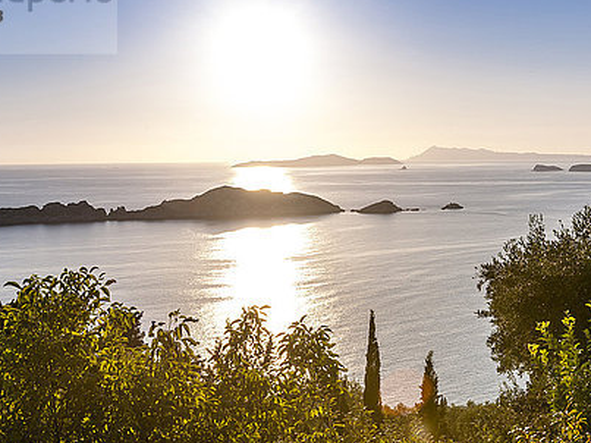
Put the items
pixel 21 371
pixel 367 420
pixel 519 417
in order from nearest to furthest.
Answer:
pixel 21 371
pixel 367 420
pixel 519 417

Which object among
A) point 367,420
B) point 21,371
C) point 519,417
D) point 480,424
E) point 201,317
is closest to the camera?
point 21,371

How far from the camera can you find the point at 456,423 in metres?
41.9

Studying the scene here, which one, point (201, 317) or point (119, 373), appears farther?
point (201, 317)

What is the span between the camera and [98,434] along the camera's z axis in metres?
9.45

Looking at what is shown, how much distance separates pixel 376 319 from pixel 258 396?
66.3m

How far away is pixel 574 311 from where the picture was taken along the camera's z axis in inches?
978

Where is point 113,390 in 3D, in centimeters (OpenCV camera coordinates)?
(-277, 260, 965)

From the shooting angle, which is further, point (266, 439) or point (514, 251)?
point (514, 251)

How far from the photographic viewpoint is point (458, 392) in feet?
177

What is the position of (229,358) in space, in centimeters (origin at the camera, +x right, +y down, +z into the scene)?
(-111, 232, 1054)

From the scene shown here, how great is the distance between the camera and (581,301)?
24.8 metres

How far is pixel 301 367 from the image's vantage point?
1056 centimetres

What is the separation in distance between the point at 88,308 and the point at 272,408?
3.41 meters

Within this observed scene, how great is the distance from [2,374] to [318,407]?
15.9ft

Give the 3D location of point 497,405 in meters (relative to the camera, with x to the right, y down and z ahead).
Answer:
(11.68, 10.63, 34.96)

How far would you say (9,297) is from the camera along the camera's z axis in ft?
268

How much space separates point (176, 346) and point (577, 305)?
1986cm

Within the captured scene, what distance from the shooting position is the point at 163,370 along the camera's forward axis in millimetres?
10048

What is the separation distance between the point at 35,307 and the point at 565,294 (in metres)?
21.9

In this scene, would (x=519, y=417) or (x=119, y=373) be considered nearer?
(x=119, y=373)

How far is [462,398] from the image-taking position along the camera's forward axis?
5275cm

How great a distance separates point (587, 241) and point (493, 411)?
1174cm
